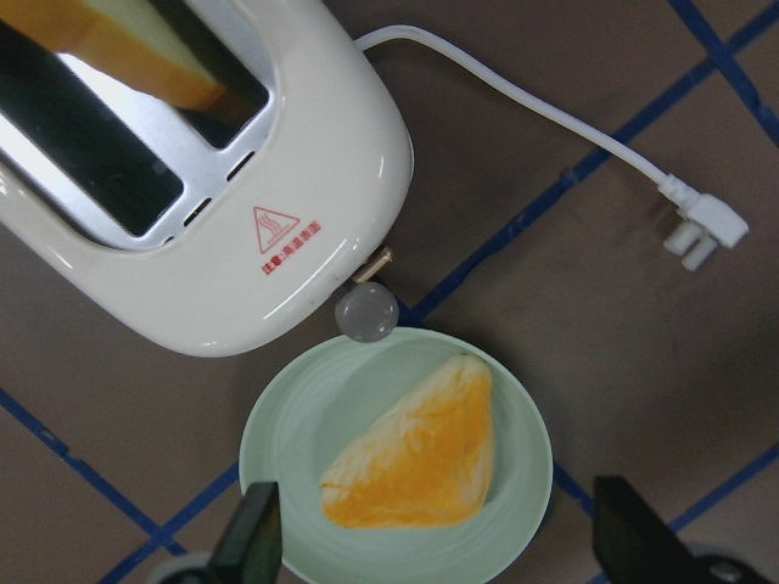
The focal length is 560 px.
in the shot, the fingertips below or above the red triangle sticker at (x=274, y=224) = below
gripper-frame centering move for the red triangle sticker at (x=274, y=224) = left 5.2 cm; up 7.9 cm
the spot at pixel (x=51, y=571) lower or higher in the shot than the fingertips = lower
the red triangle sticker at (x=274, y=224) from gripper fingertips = 10.1 cm
